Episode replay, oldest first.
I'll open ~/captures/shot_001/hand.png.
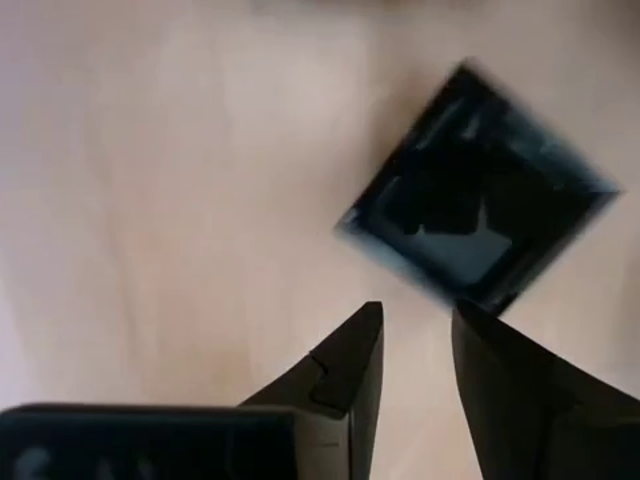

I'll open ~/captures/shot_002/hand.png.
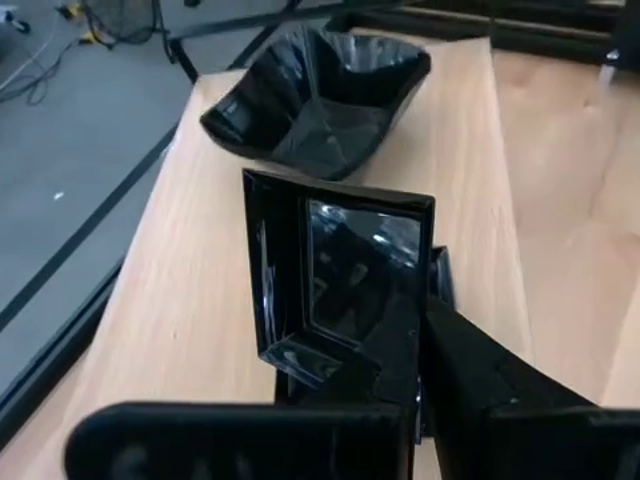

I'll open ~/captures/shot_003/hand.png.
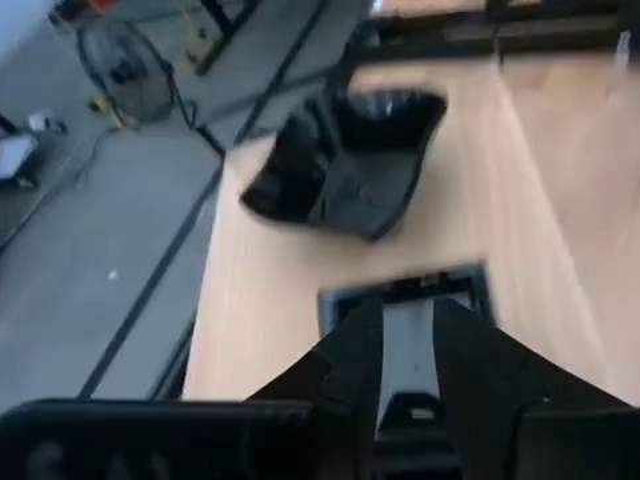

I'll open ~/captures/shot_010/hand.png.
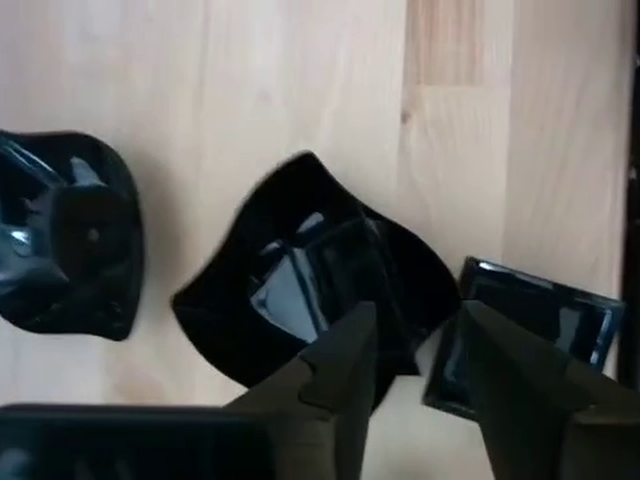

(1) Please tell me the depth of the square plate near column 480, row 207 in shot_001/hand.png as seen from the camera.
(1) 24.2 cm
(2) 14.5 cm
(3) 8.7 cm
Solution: 2
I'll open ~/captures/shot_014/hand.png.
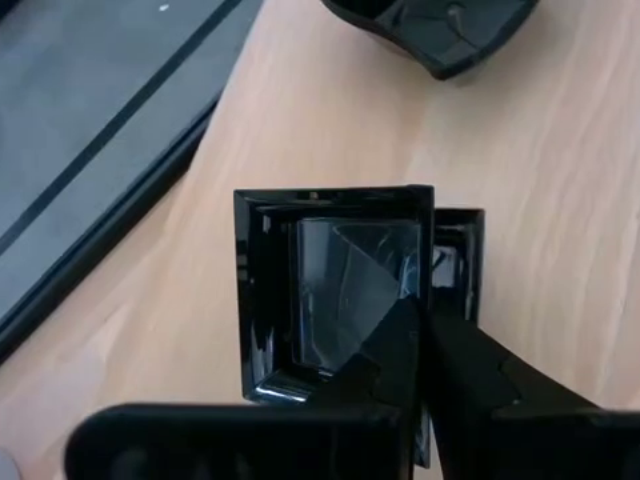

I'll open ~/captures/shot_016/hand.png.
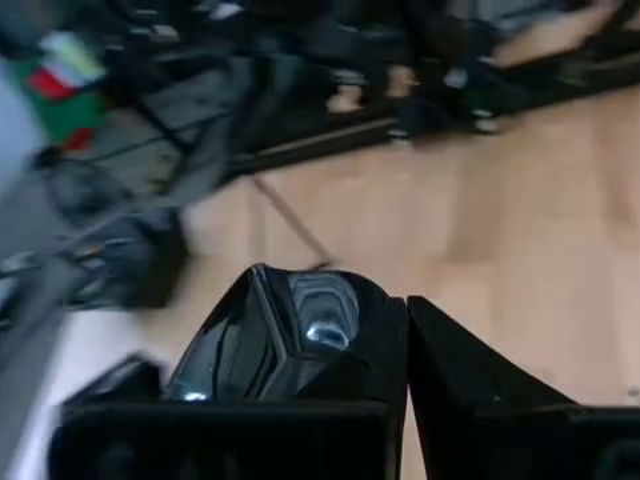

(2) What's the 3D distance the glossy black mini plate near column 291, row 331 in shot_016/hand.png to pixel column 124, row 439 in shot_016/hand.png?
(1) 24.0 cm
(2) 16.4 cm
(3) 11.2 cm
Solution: 3
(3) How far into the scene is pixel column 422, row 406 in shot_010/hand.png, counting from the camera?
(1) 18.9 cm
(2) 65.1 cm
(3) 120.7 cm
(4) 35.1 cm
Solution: 1
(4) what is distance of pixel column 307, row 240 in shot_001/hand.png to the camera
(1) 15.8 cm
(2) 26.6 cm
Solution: 1
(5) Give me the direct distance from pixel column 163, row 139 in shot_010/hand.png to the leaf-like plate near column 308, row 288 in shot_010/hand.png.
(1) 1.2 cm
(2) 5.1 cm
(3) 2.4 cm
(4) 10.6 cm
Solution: 4
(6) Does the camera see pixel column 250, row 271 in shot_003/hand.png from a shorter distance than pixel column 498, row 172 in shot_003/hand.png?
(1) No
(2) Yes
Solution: 1
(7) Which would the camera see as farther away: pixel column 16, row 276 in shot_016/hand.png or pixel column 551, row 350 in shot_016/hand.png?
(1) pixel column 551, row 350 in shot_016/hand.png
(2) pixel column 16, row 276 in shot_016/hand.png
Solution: 2
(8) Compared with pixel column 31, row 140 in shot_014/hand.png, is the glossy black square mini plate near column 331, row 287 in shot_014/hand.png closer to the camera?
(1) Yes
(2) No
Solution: 1
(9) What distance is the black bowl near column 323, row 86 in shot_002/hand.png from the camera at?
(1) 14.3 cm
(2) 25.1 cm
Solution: 2
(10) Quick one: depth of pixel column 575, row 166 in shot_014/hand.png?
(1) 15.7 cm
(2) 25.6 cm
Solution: 1
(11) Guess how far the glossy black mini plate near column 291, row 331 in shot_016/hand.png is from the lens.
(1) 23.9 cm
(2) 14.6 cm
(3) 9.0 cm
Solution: 2
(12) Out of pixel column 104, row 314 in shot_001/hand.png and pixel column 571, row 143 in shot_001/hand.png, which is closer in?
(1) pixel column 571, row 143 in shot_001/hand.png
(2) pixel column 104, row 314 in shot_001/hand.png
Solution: 1
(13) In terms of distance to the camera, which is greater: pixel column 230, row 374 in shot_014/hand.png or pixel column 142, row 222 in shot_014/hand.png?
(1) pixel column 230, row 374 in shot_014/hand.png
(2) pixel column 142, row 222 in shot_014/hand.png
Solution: 2
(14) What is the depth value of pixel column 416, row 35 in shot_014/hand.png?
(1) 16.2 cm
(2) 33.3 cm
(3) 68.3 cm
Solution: 1
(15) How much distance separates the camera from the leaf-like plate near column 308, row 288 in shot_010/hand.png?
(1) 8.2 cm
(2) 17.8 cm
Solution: 2
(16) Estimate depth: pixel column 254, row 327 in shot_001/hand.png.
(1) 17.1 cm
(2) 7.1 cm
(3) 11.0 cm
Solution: 1
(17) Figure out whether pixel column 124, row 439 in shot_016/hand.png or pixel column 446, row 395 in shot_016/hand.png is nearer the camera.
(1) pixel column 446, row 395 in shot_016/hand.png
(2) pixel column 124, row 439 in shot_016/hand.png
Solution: 2
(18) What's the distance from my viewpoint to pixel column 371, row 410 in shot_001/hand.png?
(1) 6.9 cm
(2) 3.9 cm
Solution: 1
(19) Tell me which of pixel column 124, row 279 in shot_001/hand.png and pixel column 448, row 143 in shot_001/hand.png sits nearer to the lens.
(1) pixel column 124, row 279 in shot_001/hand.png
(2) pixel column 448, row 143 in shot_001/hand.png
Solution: 2
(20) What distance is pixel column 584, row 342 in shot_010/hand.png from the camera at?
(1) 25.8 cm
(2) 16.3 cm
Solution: 2
